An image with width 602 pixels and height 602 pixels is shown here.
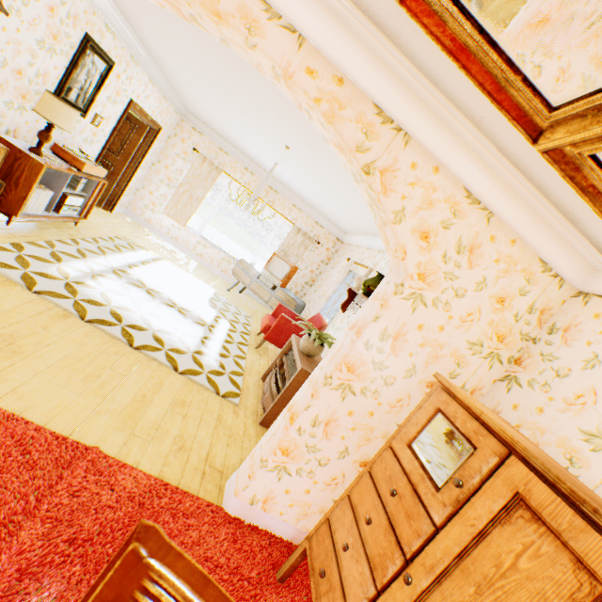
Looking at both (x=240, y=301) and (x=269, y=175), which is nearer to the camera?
(x=269, y=175)

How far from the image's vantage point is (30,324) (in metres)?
2.78

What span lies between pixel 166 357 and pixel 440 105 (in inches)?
140

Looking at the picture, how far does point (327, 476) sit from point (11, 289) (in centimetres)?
353

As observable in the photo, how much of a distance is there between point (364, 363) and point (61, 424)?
223 cm

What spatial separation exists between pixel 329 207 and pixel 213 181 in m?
3.43

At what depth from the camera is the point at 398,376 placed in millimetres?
2254

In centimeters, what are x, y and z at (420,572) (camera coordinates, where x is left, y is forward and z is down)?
(-54, 135, 122)

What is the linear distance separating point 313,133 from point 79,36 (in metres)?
3.45

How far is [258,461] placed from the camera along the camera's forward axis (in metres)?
2.35

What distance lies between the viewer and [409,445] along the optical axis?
1.83 meters

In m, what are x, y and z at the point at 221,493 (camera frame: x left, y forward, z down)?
(0.66, 2.51, 1.61)

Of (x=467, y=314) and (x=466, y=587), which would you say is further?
(x=467, y=314)

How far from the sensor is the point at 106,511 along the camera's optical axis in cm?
185

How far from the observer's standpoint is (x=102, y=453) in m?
2.14

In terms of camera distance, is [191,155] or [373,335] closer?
[373,335]

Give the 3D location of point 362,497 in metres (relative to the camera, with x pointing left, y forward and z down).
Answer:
(-0.39, 1.88, 1.23)

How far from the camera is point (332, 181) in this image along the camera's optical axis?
4832 mm

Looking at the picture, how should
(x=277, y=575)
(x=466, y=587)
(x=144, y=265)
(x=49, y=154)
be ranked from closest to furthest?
(x=466, y=587) → (x=277, y=575) → (x=49, y=154) → (x=144, y=265)

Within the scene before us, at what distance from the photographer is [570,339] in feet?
6.80

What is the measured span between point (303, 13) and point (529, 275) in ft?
7.19

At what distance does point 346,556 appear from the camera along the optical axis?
5.68ft

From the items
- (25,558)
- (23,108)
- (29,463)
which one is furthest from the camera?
(23,108)
